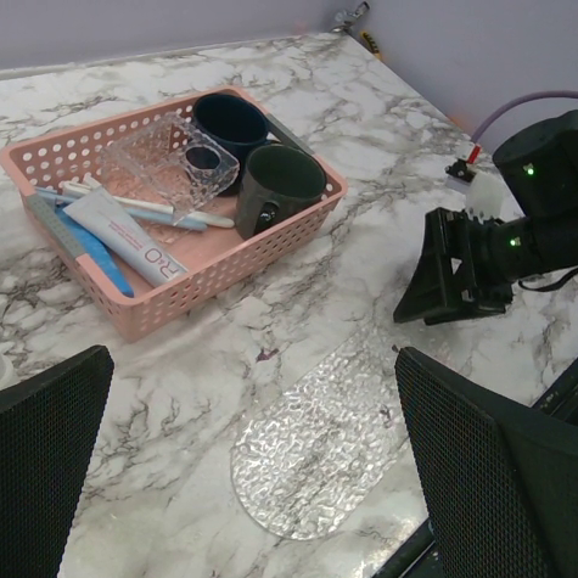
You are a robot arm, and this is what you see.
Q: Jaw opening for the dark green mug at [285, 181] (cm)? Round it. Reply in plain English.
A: The dark green mug at [285, 181] has a width of 10 centimeters.
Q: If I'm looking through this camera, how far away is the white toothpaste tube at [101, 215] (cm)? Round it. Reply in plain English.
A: Measured from the camera, the white toothpaste tube at [101, 215] is 48 centimeters away.
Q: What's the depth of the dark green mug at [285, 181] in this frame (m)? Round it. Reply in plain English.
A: The distance between the lens and the dark green mug at [285, 181] is 0.53 meters.
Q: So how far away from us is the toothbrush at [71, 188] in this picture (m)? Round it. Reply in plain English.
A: Measured from the camera, the toothbrush at [71, 188] is 0.49 meters away.
